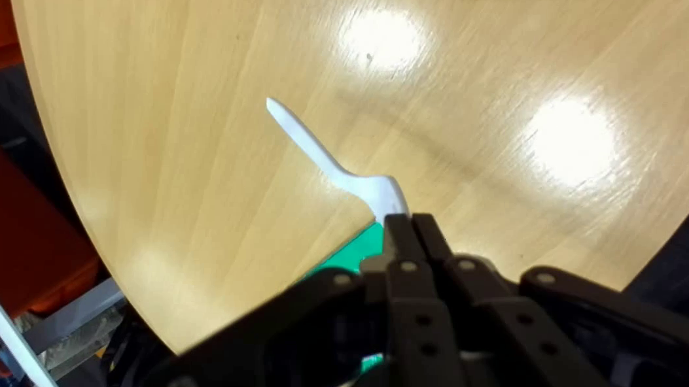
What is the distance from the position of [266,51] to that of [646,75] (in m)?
0.283

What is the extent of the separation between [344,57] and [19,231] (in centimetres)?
220.0

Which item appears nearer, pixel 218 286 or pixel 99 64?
pixel 99 64

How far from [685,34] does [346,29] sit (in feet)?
0.690

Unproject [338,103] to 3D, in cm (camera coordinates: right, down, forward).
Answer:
(-0.5, -7.6, 40.5)

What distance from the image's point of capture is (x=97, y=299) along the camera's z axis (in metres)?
1.708

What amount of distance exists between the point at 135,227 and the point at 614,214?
2.206 feet

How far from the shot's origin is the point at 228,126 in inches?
19.66

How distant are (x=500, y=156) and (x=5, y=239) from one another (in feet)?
7.404

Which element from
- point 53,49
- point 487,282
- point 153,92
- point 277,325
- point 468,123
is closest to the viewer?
point 277,325

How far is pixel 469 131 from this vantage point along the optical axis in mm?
352

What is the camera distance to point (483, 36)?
315 millimetres

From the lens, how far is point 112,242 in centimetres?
84.9

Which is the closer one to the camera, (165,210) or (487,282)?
(487,282)

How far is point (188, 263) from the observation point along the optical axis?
711 mm

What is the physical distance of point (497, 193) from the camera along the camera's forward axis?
1.195 ft

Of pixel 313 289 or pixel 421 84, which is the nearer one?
pixel 313 289

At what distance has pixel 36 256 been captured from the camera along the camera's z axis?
1.991 m

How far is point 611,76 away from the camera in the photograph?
0.938ft

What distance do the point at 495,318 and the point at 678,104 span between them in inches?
9.67

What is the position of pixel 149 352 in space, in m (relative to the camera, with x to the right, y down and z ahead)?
(-0.825, 0.674, 1.992)

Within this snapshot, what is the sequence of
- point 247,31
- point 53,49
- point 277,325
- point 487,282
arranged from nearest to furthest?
point 277,325
point 487,282
point 247,31
point 53,49

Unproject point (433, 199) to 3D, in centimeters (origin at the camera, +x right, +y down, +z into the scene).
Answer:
(7.3, 0.5, 40.0)
